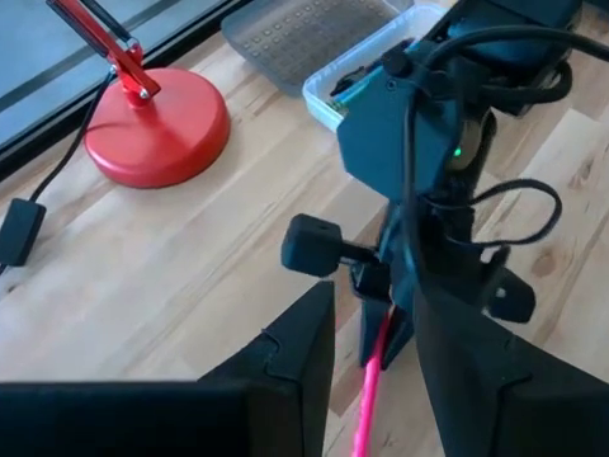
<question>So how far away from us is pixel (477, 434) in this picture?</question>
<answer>6.5 cm.</answer>
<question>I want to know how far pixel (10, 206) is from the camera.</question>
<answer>39.4 cm.</answer>
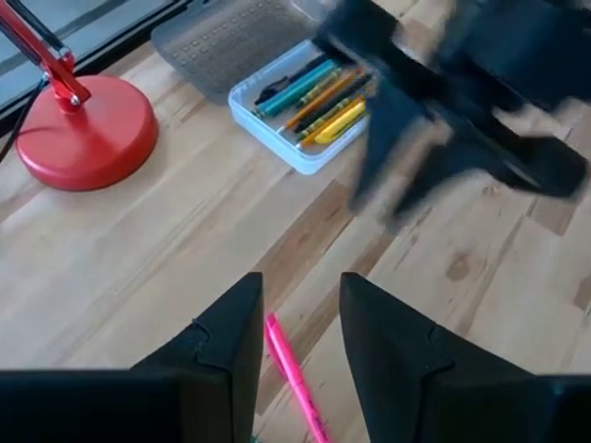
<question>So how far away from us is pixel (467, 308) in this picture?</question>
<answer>37.6 cm.</answer>
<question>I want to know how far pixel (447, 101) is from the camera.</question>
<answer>24.9 cm.</answer>
